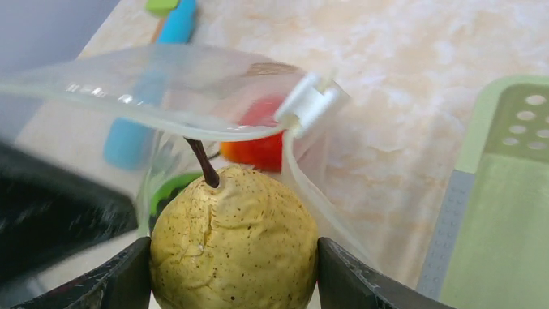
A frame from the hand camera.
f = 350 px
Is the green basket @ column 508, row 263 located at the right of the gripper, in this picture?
yes
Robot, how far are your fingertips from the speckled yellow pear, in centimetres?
3cm, roughly.
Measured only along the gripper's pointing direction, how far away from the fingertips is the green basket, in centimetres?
About 4cm along the axis.
